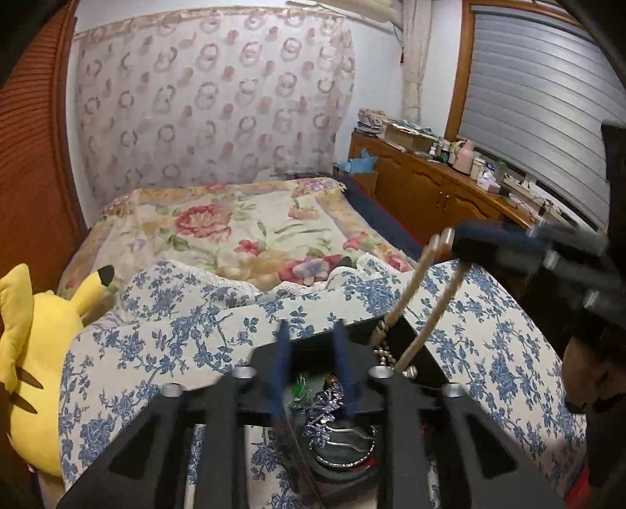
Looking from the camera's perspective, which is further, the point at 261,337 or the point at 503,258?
the point at 261,337

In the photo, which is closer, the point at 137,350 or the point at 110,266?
the point at 137,350

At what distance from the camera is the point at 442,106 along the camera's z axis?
1.444 m

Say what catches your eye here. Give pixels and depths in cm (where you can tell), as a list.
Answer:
- flowered bedspread (243, 235): 87.5 cm
- black jewelry box (425, 358): 18.2 cm
- purple hair ornament (327, 407): 15.9 cm
- yellow plush toy (35, 352)
- wooden dresser (430, 188): 137.7 cm
- blue-flowered cloth (164, 325): 22.6 cm

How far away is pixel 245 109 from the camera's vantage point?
1519 mm

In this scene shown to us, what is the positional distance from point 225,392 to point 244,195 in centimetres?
118.4

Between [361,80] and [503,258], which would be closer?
[503,258]

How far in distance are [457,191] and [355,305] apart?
1327mm

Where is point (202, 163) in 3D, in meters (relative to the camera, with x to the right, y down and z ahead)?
(-0.878, -0.820, 1.656)

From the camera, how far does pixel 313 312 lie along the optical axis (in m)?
0.273

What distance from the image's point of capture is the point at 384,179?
1757 millimetres

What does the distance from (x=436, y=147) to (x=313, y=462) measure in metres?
1.975

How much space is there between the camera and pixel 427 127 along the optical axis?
1646mm

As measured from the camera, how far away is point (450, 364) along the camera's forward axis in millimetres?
230

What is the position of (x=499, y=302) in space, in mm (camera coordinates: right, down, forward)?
(322, 62, 319)

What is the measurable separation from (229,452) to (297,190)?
128.4 centimetres

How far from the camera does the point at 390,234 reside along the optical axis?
3.280ft

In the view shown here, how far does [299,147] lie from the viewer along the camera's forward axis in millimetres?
1884
